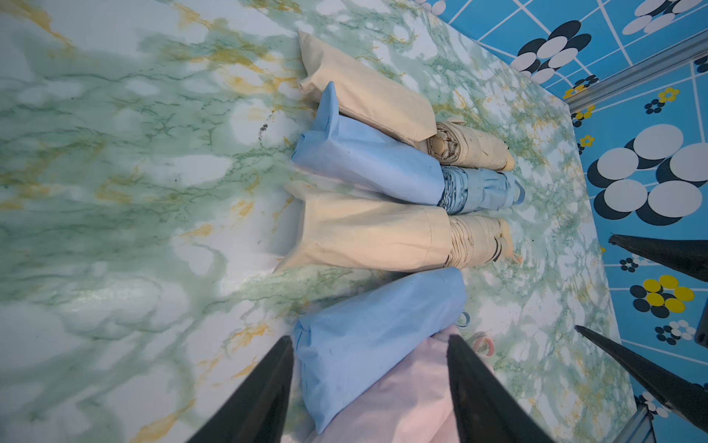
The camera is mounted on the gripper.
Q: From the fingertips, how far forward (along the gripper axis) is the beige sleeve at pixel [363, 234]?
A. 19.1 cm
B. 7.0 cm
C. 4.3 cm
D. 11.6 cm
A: D. 11.6 cm
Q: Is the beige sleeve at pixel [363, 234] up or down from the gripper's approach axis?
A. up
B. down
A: B. down
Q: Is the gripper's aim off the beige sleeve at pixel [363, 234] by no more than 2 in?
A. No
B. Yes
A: B. Yes
